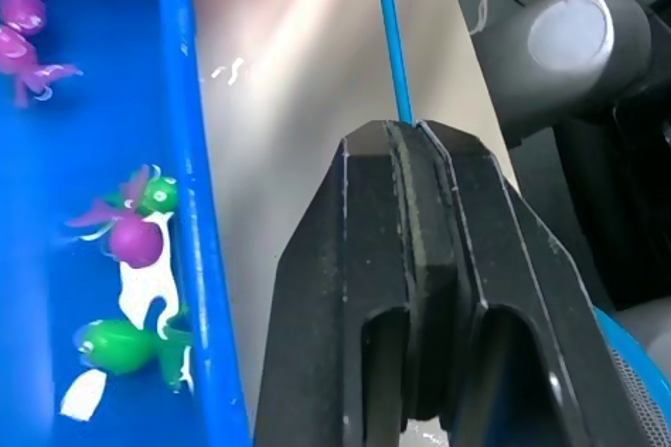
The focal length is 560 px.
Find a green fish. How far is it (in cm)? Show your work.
Position in the image: (113, 347)
Opposite edges: (77, 333), (183, 360)
Span in pixels = √((183 − 77)² + (360 − 333)²) = 109 px
Physical span ≈ 3.7 cm
Depth = focal length × physical span ÷ span in pixels = 560 × 3.7 ÷ 109 = 19.0 cm
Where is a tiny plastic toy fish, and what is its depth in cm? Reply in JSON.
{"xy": [135, 238], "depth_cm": 19.6}
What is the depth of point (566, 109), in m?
0.43
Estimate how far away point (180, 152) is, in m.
0.15
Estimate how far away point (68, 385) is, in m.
0.18
